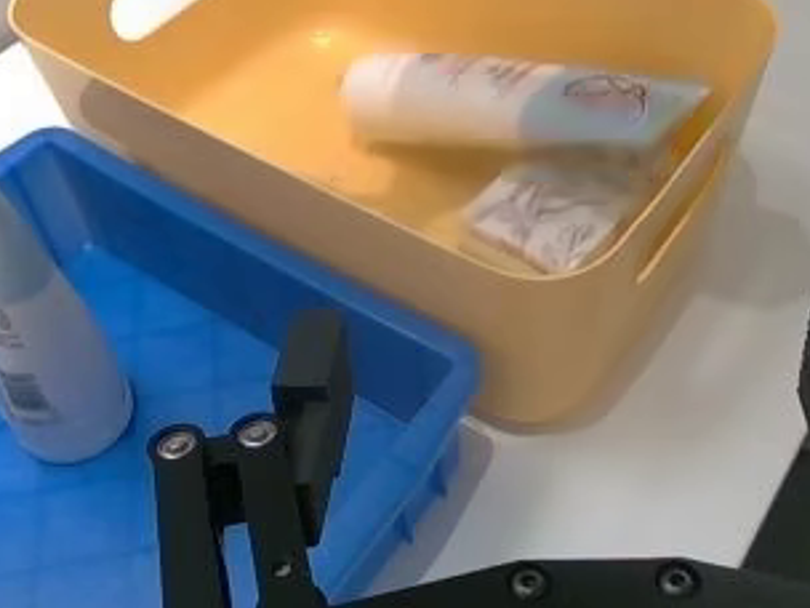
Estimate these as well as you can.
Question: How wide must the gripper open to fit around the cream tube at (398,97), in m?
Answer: Somewhere near 0.043 m.

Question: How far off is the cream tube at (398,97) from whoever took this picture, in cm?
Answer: It's roughly 55.9 cm from the lens.

